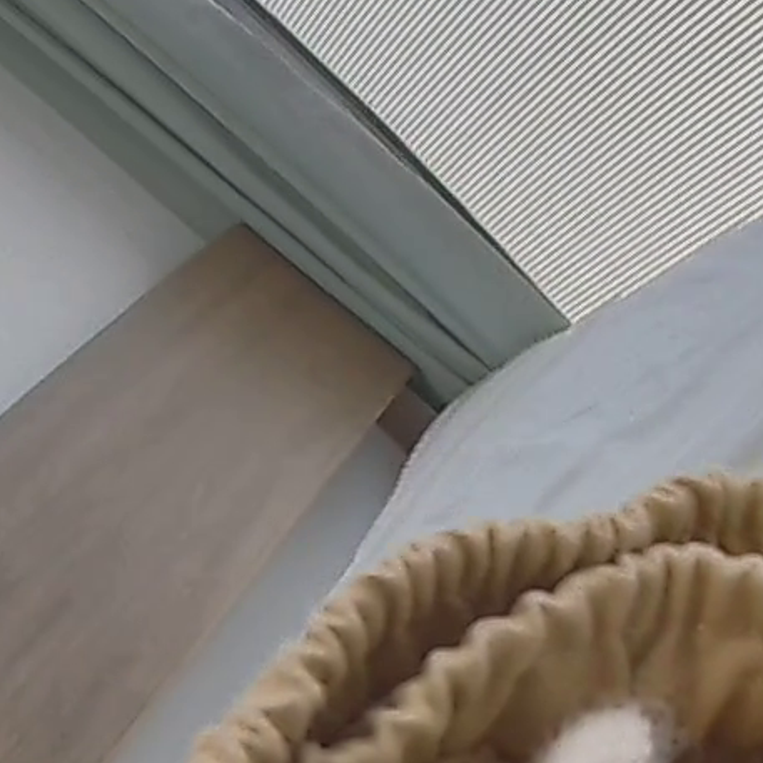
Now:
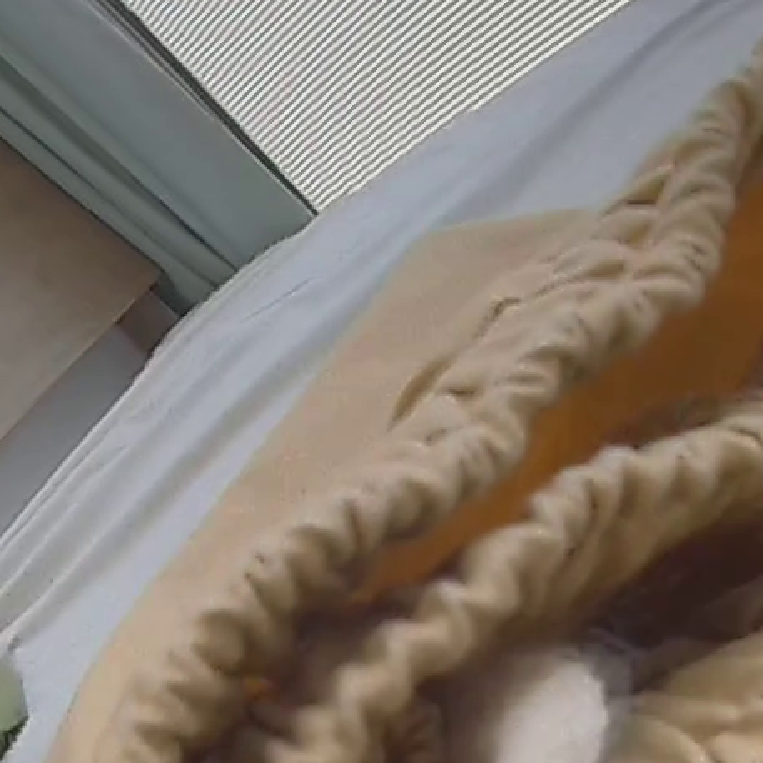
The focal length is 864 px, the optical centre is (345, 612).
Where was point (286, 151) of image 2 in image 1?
[523, 247]
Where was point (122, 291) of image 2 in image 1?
[383, 387]
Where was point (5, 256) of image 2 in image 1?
[279, 355]
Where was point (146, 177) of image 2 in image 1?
[408, 283]
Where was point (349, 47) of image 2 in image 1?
[601, 166]
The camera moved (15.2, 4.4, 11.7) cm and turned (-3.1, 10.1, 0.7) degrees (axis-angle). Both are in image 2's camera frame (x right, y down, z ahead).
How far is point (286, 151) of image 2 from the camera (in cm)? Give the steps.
In image 1: (523, 247)
Lens distortion: too large to triangulate
Depth ≈ 117.0 cm
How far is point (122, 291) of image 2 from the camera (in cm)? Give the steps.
In image 1: (383, 387)
Lens distortion: too large to triangulate
Depth ≈ 125.4 cm
